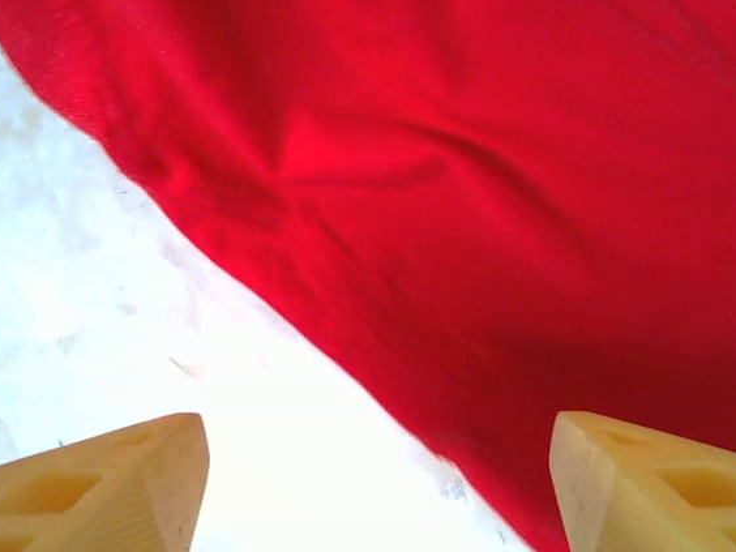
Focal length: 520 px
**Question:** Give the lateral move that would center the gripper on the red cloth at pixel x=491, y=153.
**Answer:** 3.9 cm right

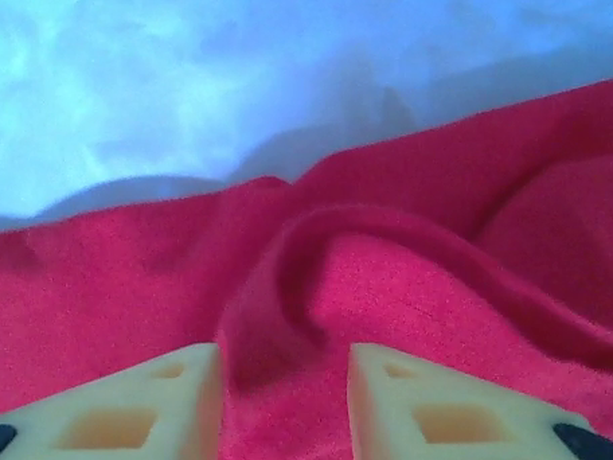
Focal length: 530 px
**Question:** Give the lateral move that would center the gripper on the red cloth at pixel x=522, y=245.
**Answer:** 6.1 cm right

